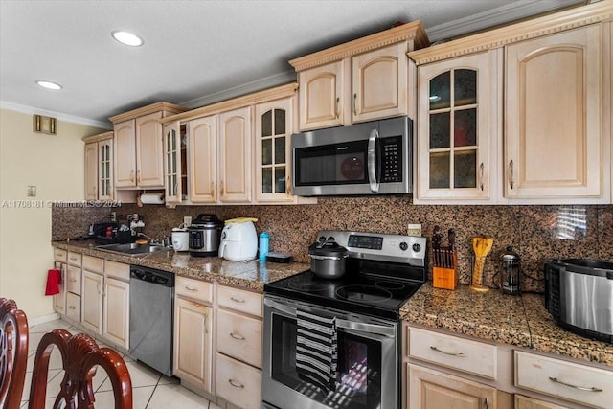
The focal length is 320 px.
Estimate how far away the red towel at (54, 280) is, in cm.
346.5
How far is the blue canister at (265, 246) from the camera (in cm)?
259.6
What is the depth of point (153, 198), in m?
3.335
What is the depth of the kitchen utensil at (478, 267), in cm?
172.1
